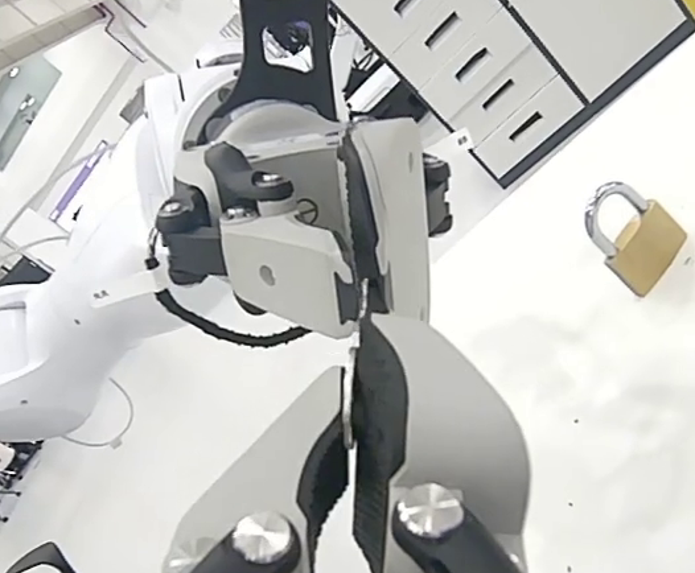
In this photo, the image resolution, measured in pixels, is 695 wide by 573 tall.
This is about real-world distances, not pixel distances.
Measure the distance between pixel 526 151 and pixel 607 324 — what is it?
1999mm

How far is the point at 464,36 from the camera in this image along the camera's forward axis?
2.059 meters

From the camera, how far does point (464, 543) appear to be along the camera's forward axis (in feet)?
0.262

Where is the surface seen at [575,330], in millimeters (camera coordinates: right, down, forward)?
(145, 27, 403)

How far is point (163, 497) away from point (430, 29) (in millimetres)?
2471

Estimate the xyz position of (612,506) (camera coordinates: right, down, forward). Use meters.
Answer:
(0.128, 0.104, 0.295)

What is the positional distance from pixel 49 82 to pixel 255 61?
6432mm

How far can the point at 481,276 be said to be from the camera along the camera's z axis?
1.805 feet

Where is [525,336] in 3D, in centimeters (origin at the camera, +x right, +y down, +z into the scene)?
(12.5, 3.3, 44.2)

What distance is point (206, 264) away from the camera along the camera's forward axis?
0.194 m

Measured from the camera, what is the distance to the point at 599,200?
1.209 feet

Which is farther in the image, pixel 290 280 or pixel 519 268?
pixel 519 268

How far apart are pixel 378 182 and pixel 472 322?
0.354 metres

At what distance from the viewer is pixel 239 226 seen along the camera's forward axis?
0.594 ft

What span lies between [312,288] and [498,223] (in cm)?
44.7

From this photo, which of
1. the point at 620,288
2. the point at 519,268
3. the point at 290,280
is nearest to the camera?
the point at 290,280

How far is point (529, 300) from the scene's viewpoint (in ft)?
1.535

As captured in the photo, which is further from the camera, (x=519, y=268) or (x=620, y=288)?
(x=519, y=268)

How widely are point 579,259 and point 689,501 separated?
0.707 feet

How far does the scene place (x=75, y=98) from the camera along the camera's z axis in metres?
5.860

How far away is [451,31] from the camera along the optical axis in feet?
6.730

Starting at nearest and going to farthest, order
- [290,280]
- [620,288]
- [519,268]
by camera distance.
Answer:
[290,280], [620,288], [519,268]
